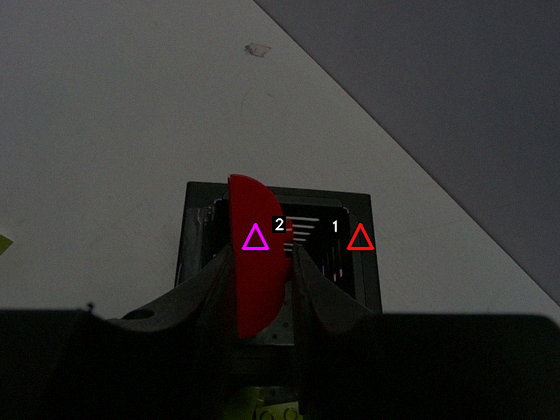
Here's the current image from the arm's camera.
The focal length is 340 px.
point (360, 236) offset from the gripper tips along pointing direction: 1.2 inches
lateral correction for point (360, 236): right
